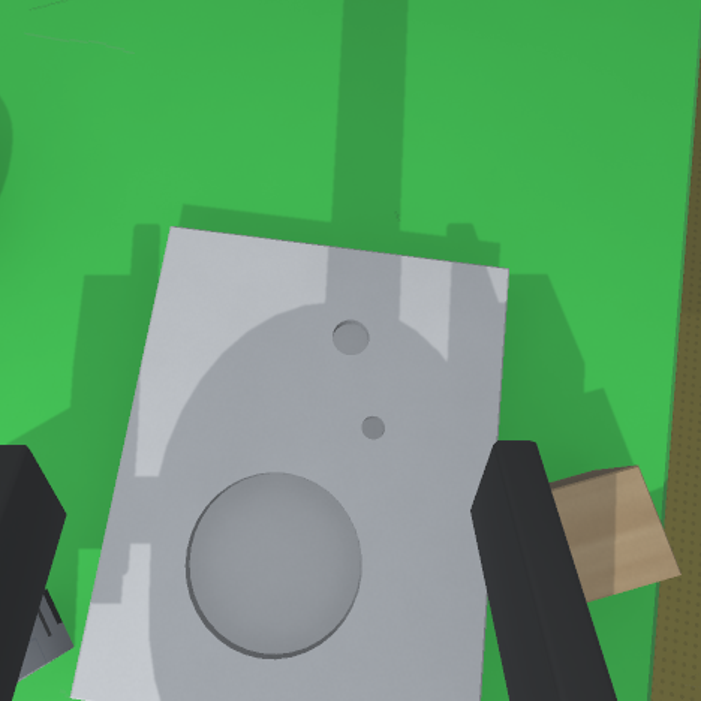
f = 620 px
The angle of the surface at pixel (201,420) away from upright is 90°.
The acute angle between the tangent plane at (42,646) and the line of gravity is 0°.
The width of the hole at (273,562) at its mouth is 0.04 m.
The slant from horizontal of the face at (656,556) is 0°.
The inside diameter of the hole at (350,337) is 0.01 m.
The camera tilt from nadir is 14°.
